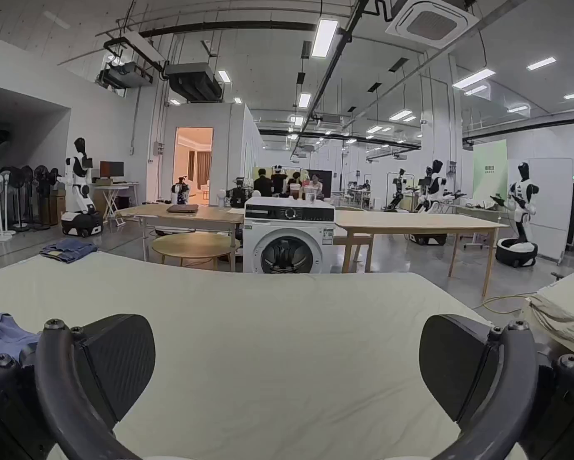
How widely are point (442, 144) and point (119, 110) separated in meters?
8.653

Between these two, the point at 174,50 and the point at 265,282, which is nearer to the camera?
the point at 265,282

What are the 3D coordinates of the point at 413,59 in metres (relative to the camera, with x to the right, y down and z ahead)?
(4.045, -5.185, 5.404)

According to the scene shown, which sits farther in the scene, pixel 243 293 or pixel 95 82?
pixel 95 82

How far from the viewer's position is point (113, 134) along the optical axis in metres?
4.456

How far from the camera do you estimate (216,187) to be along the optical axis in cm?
616.4

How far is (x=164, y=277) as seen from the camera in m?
0.933

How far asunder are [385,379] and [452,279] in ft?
8.313

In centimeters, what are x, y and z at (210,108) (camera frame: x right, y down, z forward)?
(-211.6, -328.5, 568.8)

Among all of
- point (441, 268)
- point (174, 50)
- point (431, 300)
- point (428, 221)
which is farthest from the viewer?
point (174, 50)

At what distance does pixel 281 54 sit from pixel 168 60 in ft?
11.883

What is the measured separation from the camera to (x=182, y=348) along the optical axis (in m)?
0.521

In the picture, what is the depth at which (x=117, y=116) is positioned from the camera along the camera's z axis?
4.470m

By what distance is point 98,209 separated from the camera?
12.142ft

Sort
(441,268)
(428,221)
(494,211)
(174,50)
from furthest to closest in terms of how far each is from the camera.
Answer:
(174,50), (494,211), (441,268), (428,221)

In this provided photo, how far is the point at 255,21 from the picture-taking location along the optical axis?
9.618ft

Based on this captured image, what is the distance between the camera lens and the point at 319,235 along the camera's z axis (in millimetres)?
1507

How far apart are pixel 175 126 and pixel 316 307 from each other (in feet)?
21.695

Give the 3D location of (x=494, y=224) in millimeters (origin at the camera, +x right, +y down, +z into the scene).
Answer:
(1898, 20, 1642)

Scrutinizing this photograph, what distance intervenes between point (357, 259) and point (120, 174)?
5.375 m

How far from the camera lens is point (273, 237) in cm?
149.6

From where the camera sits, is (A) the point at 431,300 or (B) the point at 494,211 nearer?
(A) the point at 431,300

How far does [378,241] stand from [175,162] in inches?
219.04
